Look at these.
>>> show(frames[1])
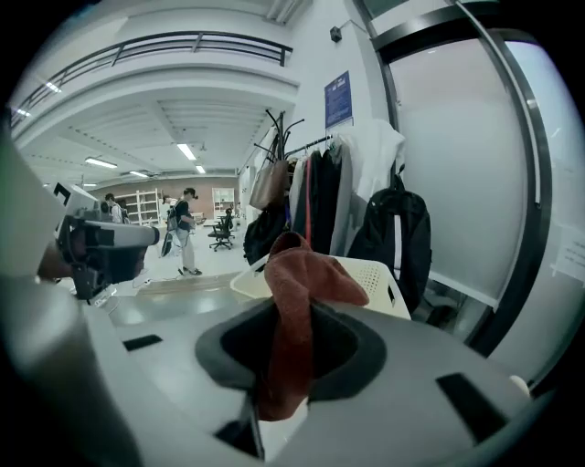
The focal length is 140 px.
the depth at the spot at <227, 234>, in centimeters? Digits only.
368.8
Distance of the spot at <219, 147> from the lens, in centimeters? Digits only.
310.4
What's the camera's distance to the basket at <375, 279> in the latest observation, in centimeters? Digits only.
36.8
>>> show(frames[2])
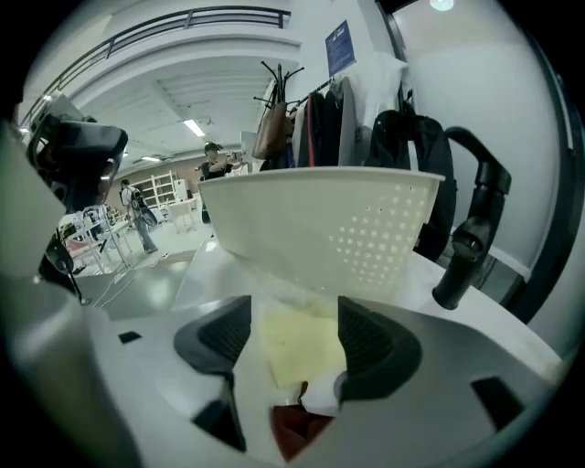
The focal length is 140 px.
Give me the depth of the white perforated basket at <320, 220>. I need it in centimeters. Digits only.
13.9
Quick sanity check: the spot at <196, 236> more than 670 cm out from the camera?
No.
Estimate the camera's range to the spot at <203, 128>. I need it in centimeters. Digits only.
262.6
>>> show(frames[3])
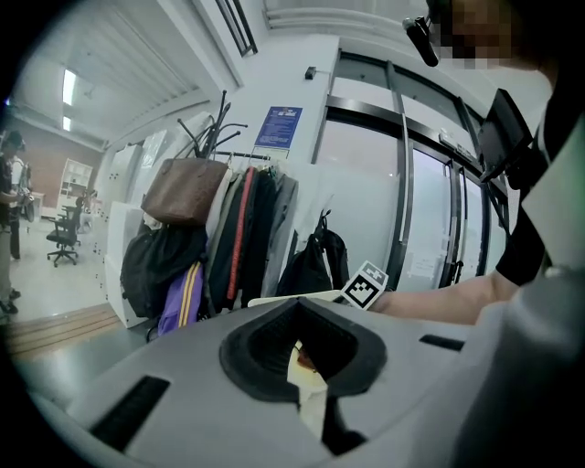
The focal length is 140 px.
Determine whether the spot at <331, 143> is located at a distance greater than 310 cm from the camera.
No.
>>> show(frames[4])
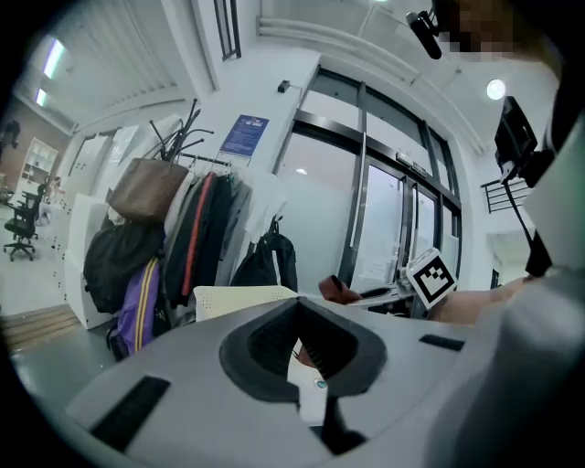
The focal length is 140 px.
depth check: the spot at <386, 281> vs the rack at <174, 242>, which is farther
spot at <386, 281>
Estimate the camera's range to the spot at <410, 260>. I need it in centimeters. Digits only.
145.4
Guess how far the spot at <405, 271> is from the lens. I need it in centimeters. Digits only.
20.3
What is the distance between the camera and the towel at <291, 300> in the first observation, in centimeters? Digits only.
9.1
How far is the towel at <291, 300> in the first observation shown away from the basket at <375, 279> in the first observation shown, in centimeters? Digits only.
38.7
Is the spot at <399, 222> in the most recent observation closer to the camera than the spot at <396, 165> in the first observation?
No.
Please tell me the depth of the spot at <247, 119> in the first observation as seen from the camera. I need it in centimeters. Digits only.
208.7
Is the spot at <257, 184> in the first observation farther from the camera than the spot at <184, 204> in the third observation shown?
Yes.
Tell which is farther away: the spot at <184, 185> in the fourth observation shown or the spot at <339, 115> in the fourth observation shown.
spot at <339, 115> in the fourth observation shown
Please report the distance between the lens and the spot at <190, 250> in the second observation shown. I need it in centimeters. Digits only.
218.3
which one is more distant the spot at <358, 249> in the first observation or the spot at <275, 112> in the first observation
spot at <275, 112> in the first observation
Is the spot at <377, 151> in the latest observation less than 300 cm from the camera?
Yes.
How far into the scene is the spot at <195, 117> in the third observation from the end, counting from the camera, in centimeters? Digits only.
217.1
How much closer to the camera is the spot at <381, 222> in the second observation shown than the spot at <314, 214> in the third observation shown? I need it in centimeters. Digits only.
62.7
